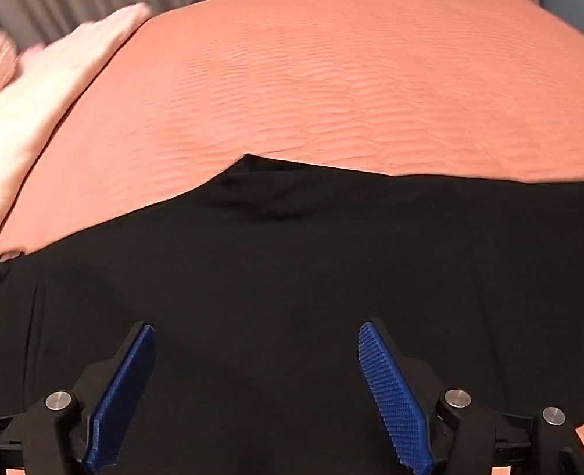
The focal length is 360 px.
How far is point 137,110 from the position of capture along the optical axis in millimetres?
542

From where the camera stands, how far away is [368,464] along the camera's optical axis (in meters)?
0.19

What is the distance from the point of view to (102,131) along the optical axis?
52.6 centimetres

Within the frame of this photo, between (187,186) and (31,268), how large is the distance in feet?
0.69

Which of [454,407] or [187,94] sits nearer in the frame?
[454,407]

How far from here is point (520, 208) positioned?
0.957 ft

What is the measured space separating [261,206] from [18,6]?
79.13 inches

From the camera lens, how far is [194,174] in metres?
0.41

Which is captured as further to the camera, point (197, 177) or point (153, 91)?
point (153, 91)

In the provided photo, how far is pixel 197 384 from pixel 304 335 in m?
0.09

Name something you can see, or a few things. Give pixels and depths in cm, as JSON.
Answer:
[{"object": "salmon quilted bed", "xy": [344, 77], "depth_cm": 50.4}]

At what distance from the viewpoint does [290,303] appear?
273mm

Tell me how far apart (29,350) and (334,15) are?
81.1 centimetres

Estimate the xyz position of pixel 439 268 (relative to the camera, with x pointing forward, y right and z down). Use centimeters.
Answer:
(27.0, 11.8, 2.4)

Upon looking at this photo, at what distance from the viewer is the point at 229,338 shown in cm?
26.0

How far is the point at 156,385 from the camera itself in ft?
0.79

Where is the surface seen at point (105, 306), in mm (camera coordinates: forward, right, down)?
(287, -166, 63)

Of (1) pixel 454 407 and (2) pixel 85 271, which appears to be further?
(2) pixel 85 271
